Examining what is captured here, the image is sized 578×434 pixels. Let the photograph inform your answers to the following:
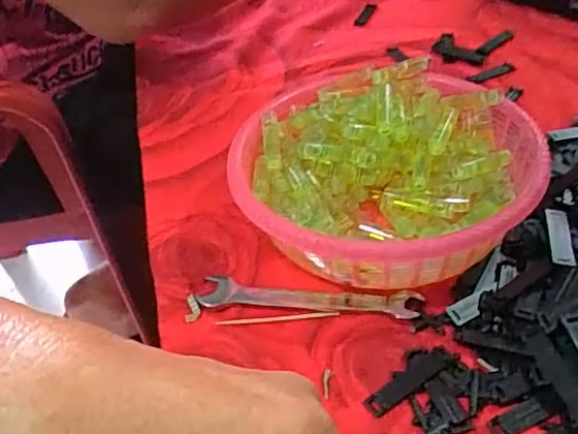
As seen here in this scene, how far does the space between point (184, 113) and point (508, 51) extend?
10.82 inches

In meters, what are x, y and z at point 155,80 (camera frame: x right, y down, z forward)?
(-0.114, -0.116, 0.521)

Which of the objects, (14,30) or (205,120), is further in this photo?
(14,30)

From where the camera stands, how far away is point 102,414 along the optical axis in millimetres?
144

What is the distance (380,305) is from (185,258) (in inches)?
4.50

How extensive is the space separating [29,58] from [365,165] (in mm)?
402

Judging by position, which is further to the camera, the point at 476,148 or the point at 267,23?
the point at 267,23

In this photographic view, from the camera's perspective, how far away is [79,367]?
5.92 inches

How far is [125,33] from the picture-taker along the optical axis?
0.474 meters

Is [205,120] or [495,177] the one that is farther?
[205,120]

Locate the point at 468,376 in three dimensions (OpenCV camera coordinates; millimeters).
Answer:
(82, 73, 280)

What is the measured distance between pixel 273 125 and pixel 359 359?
155 millimetres

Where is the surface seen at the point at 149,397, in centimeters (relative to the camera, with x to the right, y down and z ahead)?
(-3.4, 4.4, 14.9)

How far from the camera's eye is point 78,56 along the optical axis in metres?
0.650

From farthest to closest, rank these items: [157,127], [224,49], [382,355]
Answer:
[224,49]
[157,127]
[382,355]

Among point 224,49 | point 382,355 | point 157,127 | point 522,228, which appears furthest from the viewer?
point 224,49

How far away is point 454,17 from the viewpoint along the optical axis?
58.9 cm

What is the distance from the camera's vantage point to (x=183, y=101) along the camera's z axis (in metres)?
0.480

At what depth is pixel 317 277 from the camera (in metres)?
0.328

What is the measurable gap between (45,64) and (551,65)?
46.9cm

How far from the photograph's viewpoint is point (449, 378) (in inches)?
11.10

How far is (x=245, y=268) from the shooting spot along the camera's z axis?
0.344 metres

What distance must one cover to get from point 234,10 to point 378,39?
144mm
